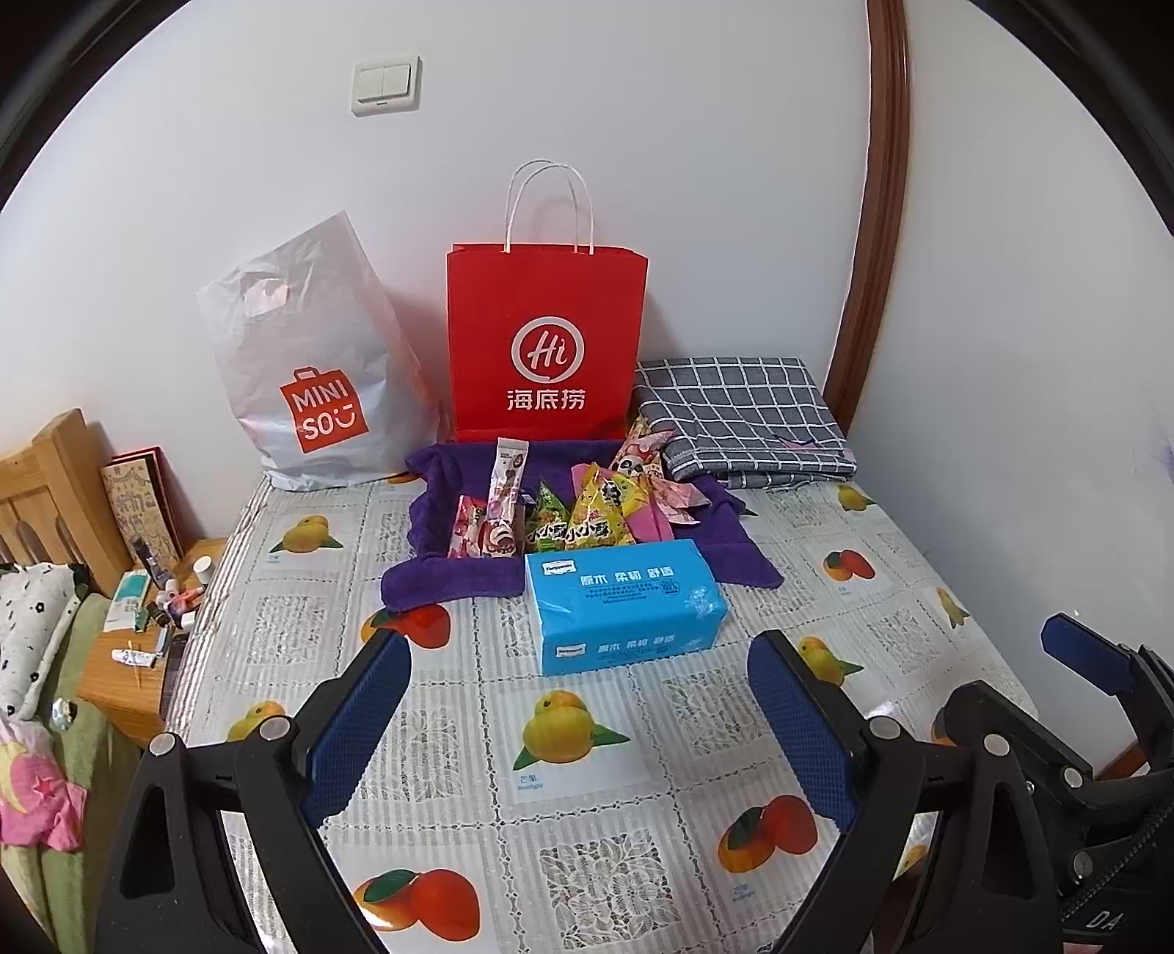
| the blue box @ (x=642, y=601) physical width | 99 mm |
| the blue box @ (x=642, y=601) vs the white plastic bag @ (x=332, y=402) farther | the white plastic bag |
